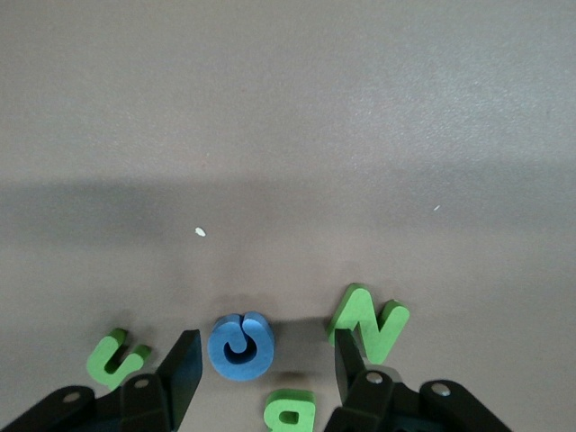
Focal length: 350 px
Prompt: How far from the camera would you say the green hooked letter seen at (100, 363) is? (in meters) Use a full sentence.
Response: Measured from the camera, the green hooked letter seen at (100, 363) is 0.164 m away.

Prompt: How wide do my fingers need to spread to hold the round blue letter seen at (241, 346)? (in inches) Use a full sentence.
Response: The real-world width of the round blue letter seen at (241, 346) is close to 1.2 in.

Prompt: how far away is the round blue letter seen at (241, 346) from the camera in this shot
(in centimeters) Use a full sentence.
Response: The z-distance from the camera to the round blue letter seen at (241, 346) is 16.1 cm.

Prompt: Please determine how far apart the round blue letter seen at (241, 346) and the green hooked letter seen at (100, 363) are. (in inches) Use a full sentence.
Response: The Euclidean distance from the round blue letter seen at (241, 346) to the green hooked letter seen at (100, 363) measures 2.7 in.

